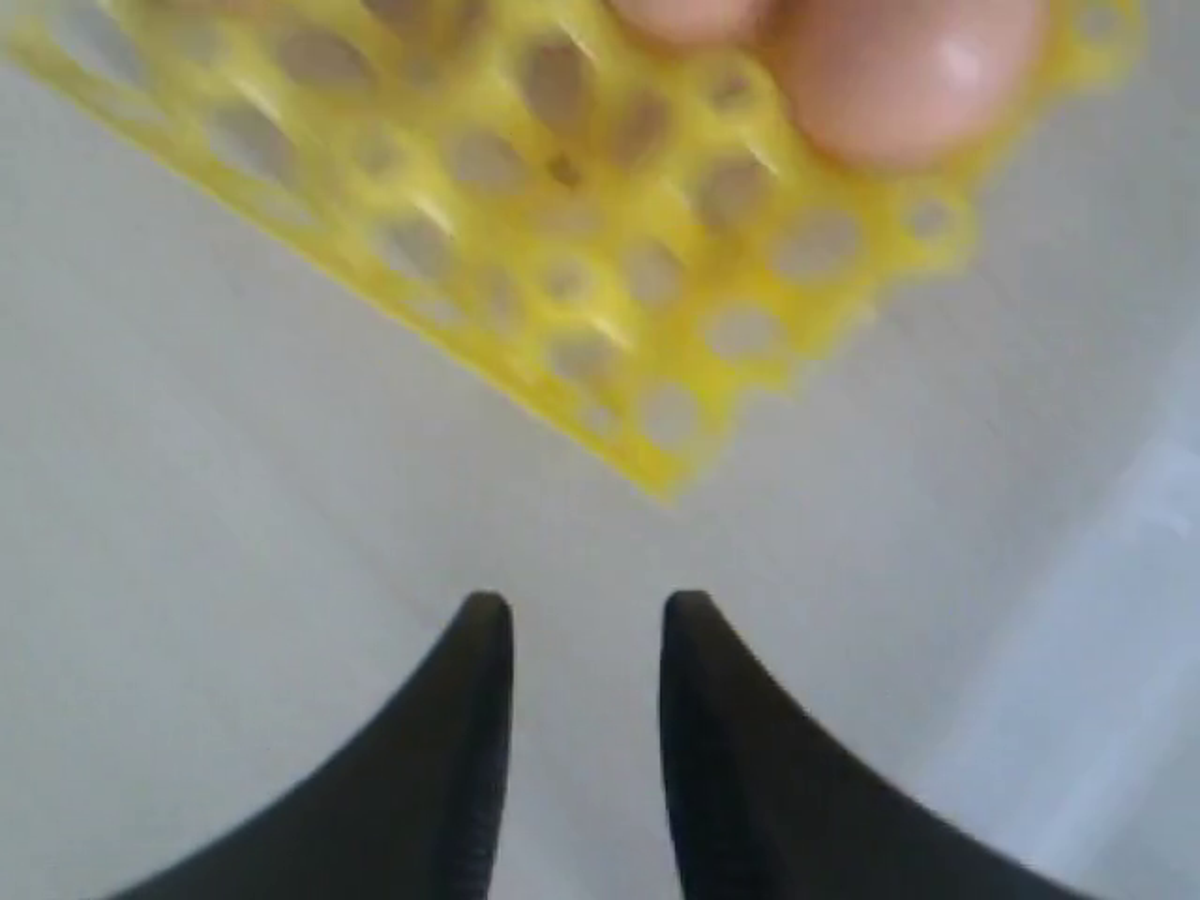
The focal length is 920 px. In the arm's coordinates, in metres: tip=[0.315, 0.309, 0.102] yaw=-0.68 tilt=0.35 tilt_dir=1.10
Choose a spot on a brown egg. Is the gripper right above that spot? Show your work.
Brown egg: at (893, 83)
Where the gripper would land: (619, 537)
Gap right in the picture ≈ 0.047 m
Gap up in the picture ≈ 0.088 m
Picture right, in the arm's axes = (cos(yaw), sin(yaw)) = (cos(-0.68), sin(-0.68)) = (0.778, -0.629)
Picture up, in the arm's axes = (-sin(yaw), cos(yaw)) = (0.629, 0.778)
Move = gap right × picture right + gap up × picture up = 0.047 × (0.778, -0.629) + 0.088 × (0.629, 0.778) = (0.092, 0.039) m
New position = tip + move = (0.315, 0.309) + (0.092, 0.039) = (0.407, 0.348) m
Length of the move = √(0.092² + 0.039²) = 0.100 m
Lined up (within 0.02 m)? 0.100 ≥ 0.02, so no
